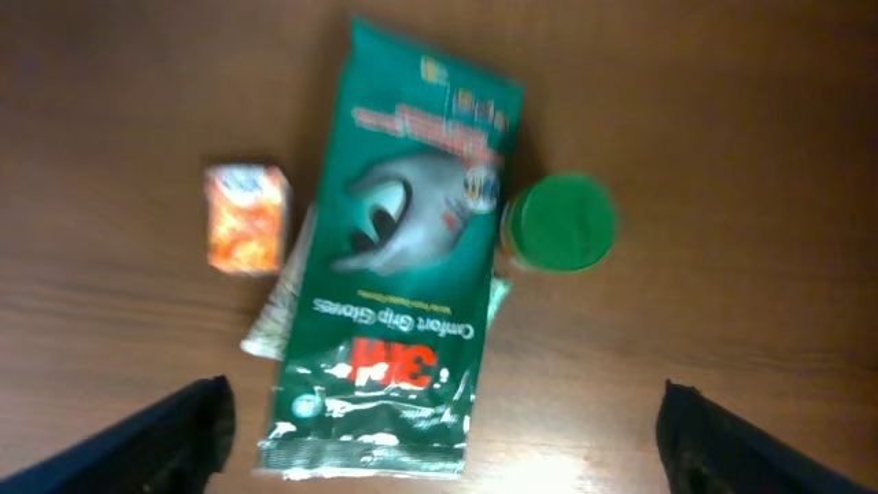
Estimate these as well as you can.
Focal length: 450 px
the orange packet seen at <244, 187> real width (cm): 5.6
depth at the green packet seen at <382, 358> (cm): 29.2
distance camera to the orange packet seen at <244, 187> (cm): 32.2
